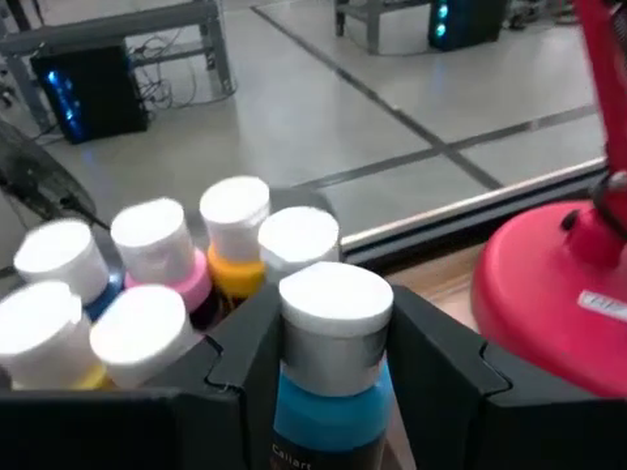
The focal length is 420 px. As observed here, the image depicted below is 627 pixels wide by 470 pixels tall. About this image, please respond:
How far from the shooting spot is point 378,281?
0.103 m

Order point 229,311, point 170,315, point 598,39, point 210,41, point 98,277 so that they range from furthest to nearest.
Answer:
point 210,41 > point 598,39 > point 229,311 > point 98,277 > point 170,315

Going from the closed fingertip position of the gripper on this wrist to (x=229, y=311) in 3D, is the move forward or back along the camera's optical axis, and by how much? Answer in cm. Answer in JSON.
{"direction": "forward", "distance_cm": 5.9}

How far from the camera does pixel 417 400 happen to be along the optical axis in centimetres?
8.0

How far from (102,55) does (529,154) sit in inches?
85.29

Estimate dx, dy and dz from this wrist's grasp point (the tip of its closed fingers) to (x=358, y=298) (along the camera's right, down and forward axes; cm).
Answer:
(0.5, -0.6, -1.4)

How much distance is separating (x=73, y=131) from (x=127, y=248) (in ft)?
8.578

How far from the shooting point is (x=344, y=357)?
93 millimetres

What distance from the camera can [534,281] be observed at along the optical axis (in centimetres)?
21.9

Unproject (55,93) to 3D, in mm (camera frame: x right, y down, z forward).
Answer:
(-1383, -759, 2190)

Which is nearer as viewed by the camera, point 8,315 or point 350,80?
point 8,315

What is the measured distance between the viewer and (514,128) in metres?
2.158

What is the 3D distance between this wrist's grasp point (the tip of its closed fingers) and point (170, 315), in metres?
0.046

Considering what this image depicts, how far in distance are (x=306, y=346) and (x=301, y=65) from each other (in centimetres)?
323.1

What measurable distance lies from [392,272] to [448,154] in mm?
1886

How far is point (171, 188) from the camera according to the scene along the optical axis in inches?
76.48

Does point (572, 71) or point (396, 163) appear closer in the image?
point (396, 163)

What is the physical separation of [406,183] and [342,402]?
1.820 meters

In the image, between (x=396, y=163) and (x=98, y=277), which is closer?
(x=98, y=277)

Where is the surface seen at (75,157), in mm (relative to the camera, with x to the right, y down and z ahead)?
(-1305, -425, 2245)

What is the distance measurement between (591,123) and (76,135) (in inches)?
107.72

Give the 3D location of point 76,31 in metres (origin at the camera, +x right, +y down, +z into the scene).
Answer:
(-1.244, -1.066, 2.150)

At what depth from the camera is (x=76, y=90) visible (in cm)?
220.9

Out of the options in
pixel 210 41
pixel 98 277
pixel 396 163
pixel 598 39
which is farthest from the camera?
pixel 210 41

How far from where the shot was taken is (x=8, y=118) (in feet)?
8.500

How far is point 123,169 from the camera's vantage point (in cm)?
211.1

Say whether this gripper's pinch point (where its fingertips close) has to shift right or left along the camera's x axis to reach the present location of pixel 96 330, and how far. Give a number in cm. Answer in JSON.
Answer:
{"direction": "left", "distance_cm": 6.6}
